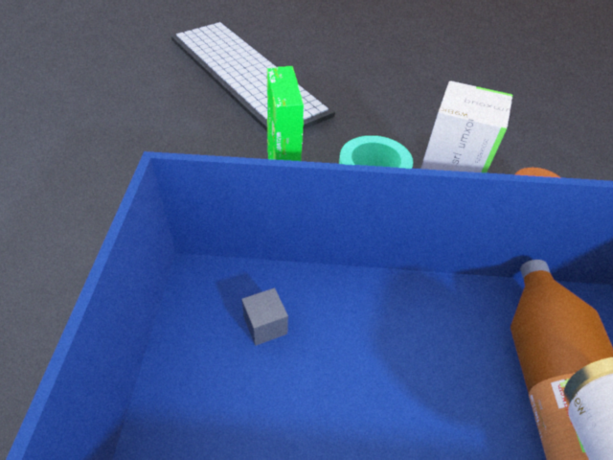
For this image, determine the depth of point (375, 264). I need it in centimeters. Roughly 61.3 centimetres from the viewpoint.
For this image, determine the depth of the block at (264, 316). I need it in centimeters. Somewhere near 51.3 centimetres.
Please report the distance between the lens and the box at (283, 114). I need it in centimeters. 55.5 centimetres or so.
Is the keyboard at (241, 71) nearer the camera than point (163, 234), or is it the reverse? I'd say point (163, 234).
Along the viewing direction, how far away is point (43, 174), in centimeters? It's roughly 71.2 centimetres from the lens.
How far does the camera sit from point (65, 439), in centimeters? 34.6 centimetres, roughly.
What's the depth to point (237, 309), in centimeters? 56.5 centimetres.
